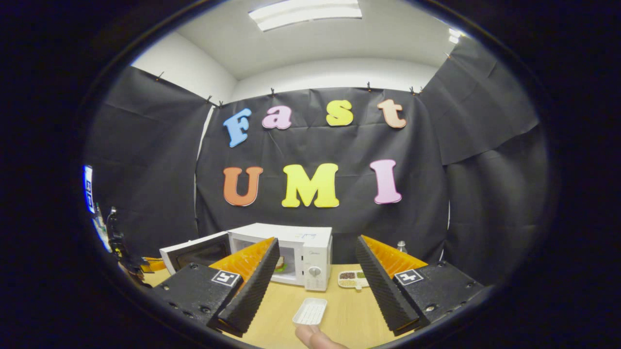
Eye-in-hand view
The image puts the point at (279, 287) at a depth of 44.9 centimeters.
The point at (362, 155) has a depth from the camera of 92.5 centimeters.
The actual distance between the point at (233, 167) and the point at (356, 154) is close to 85.0 centimeters.
